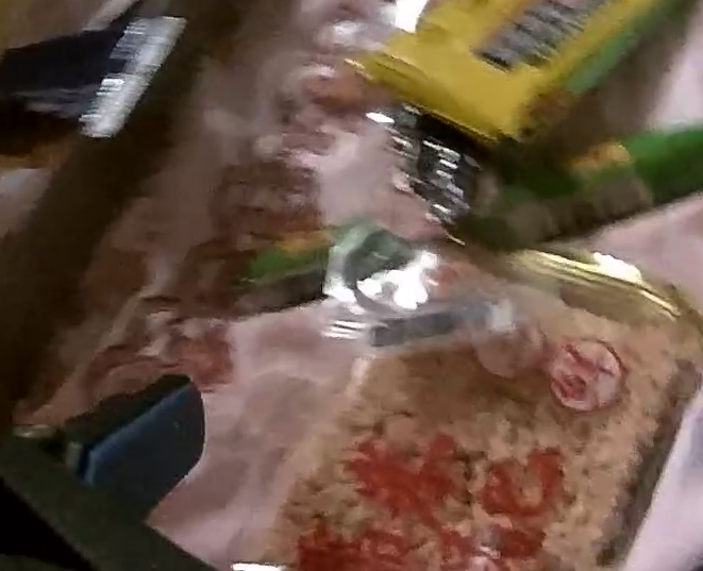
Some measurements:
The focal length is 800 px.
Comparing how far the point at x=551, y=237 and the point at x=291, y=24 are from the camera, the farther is the point at x=291, y=24.
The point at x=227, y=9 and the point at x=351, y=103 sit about 79 millimeters from each other.
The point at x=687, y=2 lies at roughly 212 millimeters from the camera.
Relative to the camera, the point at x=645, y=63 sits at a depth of 207 millimeters.
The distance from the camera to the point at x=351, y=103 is 247 millimeters.
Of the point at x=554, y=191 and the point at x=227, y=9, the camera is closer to the point at x=554, y=191.
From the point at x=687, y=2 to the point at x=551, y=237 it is 91 millimeters.
